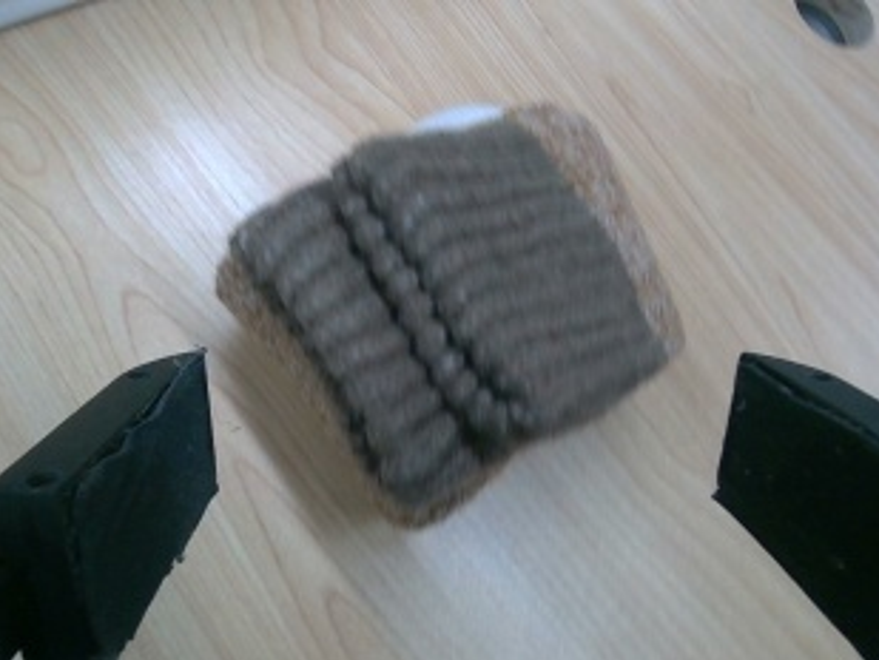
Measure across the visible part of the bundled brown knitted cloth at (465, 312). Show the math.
True span ≈ 7.8 cm
Endpoints: (359, 146), (543, 434)
Apparent span = √((543 − 359)² + (434 − 146)²) = 342 px
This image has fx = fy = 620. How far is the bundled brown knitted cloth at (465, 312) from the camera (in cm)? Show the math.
Distance from the camera = focal length × true span / apparent span = 620 × 7.8 / 342 = 14.1 cm
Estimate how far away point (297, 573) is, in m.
0.191
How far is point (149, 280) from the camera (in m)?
0.208
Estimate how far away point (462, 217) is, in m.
0.150
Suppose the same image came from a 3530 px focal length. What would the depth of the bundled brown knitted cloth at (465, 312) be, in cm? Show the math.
Distance from the camera = focal length × true span / apparent span = 3530 × 7.8 / 342 = 80.5 cm
